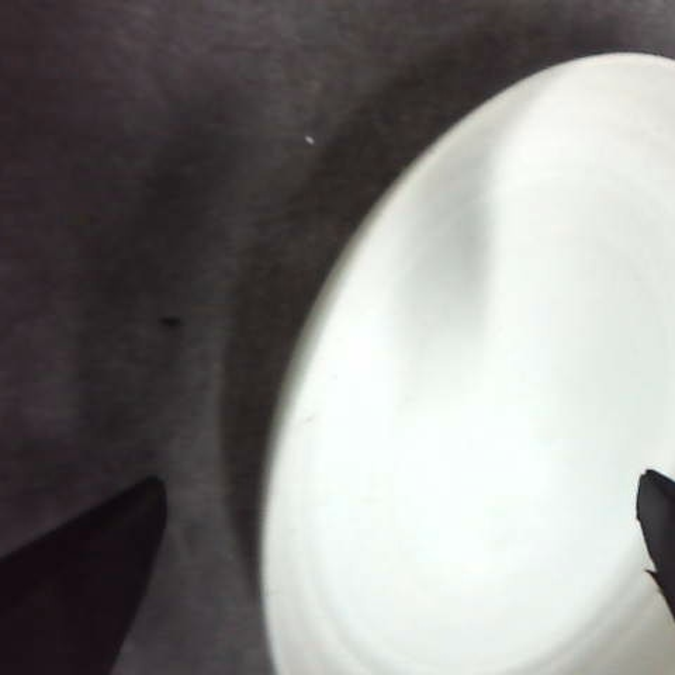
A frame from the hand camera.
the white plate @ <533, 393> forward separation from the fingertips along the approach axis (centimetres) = 6.1
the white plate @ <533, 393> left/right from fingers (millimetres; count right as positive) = 36
